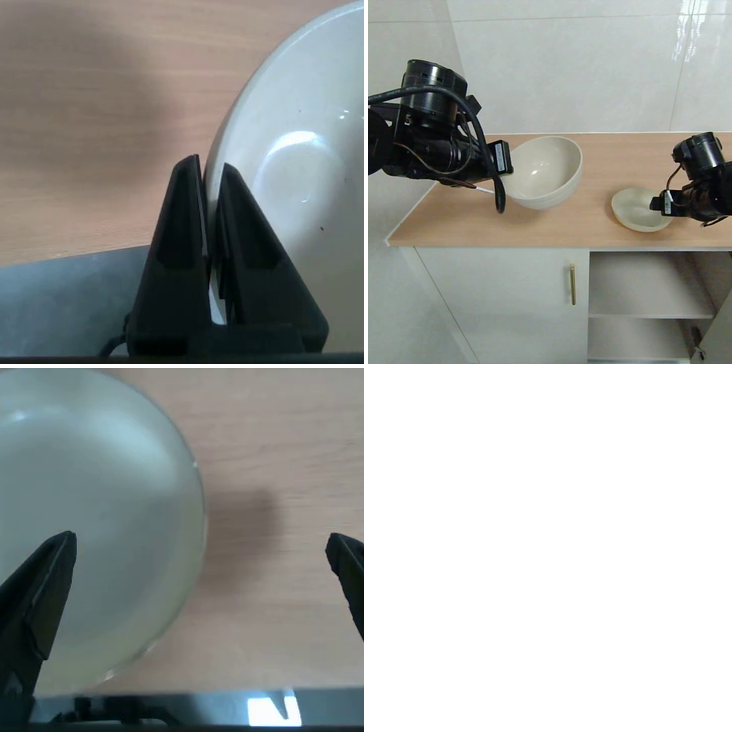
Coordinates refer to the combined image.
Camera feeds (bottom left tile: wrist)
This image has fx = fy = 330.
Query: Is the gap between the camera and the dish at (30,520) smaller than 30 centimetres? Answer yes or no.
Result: Yes.
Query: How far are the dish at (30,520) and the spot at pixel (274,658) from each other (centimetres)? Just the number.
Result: 15
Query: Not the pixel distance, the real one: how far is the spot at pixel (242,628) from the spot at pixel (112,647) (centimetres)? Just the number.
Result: 7
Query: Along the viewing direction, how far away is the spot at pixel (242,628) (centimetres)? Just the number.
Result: 17
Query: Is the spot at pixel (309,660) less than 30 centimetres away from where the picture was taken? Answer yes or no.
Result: Yes.
